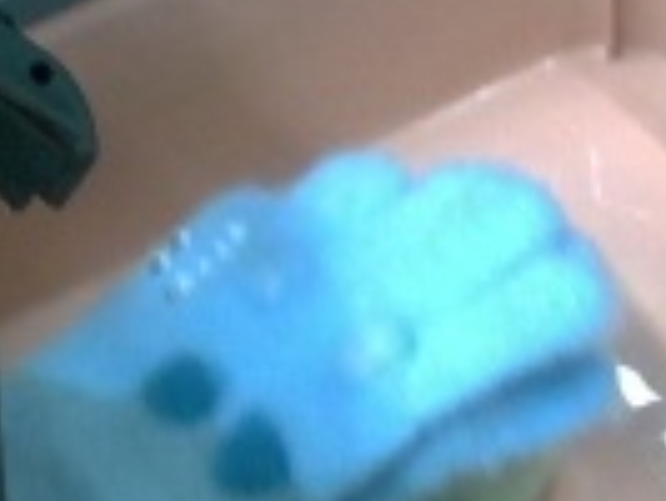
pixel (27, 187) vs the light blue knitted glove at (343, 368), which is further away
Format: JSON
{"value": "light blue knitted glove at (343, 368)"}
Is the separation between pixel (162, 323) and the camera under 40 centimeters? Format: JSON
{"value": true}
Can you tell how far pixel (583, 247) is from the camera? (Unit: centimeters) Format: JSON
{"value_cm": 18.3}
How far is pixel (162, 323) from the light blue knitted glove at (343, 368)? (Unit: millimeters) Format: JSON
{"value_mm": 37}
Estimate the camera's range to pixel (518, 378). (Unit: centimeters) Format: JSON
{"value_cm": 17.1}
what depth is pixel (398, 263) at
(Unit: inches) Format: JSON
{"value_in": 7.5}
